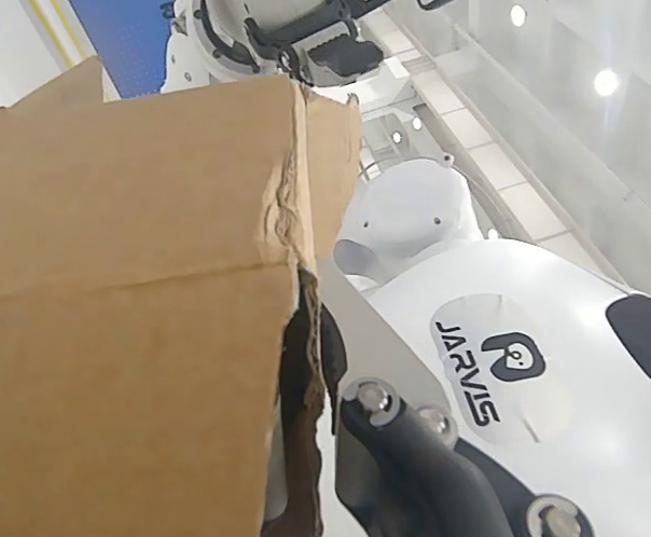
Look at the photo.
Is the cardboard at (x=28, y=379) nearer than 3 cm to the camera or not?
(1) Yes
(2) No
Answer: (2)
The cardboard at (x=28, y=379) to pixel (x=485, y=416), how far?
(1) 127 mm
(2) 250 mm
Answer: (2)
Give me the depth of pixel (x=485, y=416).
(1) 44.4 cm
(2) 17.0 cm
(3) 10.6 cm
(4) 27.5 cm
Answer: (4)
